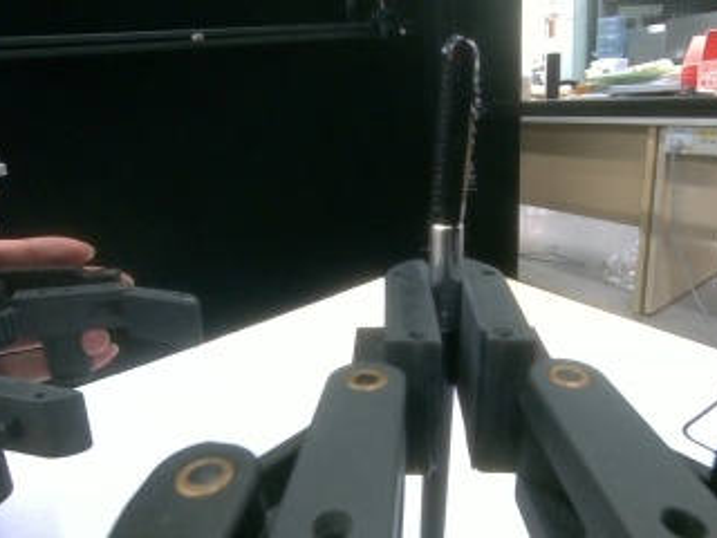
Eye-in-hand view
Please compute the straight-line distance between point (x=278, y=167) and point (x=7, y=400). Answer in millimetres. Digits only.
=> 1206
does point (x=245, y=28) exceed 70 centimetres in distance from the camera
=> yes
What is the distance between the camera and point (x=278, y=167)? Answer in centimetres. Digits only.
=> 132.5
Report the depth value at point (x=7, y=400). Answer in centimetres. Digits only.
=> 16.5
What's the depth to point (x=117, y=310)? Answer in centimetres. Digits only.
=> 24.1
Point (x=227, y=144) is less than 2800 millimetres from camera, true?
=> yes
